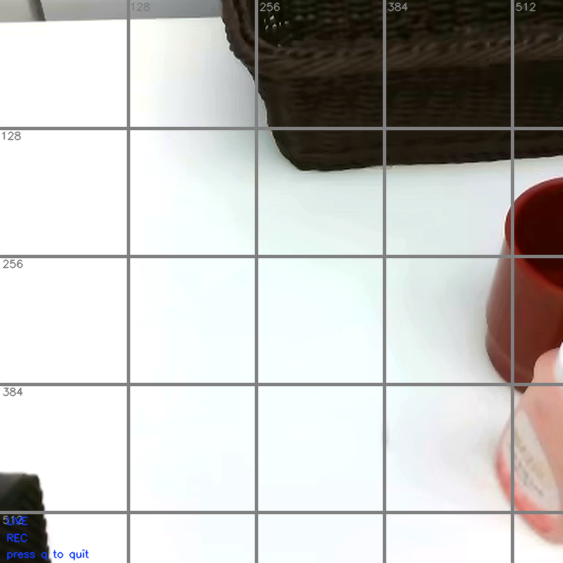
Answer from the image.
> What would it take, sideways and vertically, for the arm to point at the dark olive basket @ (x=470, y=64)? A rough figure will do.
Adjust 0.12 metres to the right and 0.03 metres up.
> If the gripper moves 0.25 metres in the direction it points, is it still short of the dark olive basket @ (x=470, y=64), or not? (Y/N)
Y
